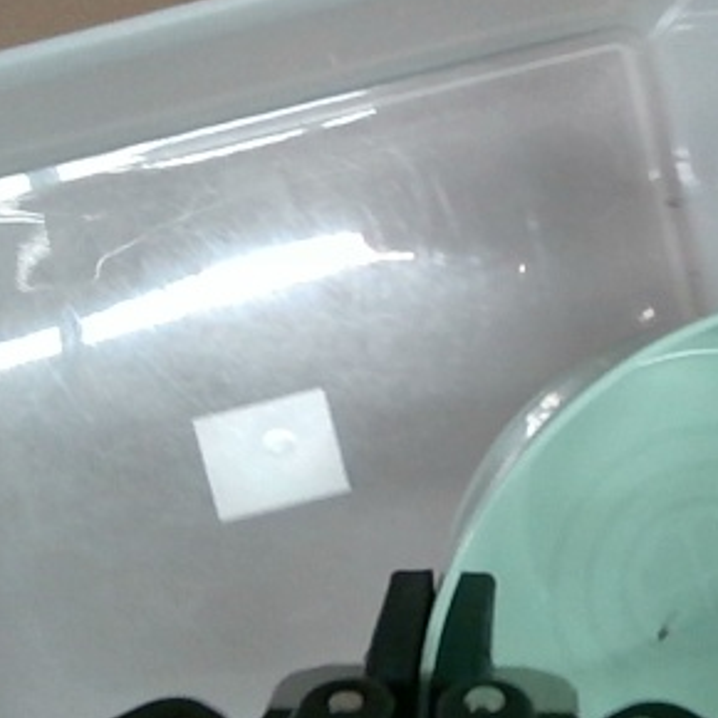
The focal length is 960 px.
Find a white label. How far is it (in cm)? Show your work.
Location: (271, 459)
Edge pixels: (207, 472), (337, 439)
Size in pixels = √((337 − 207)² + (472 − 439)²) = 134 px
Real size ≈ 4.5 cm
Distance from the camera = focal length × real size ÷ size in pixels = 960 × 4.5 ÷ 134 = 32.2 cm
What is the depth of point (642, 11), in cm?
29.7
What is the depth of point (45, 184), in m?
0.313
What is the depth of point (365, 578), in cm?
32.6
